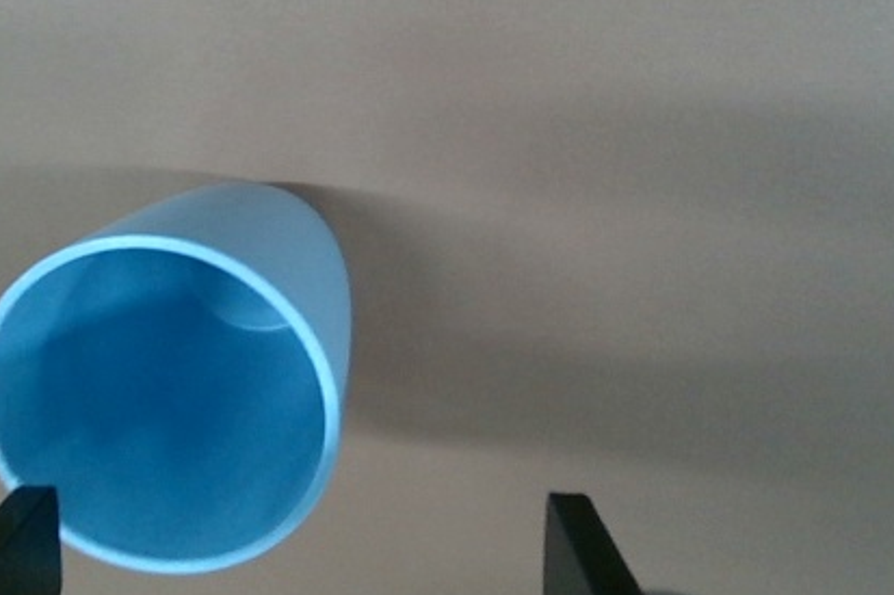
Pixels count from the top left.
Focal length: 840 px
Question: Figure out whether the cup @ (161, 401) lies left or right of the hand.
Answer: left

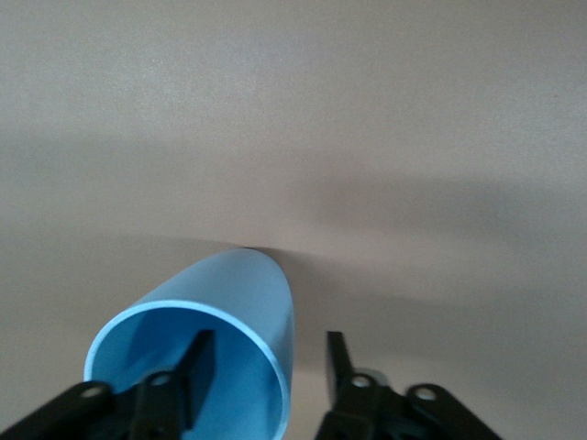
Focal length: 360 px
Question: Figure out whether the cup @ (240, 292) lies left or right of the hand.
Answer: left

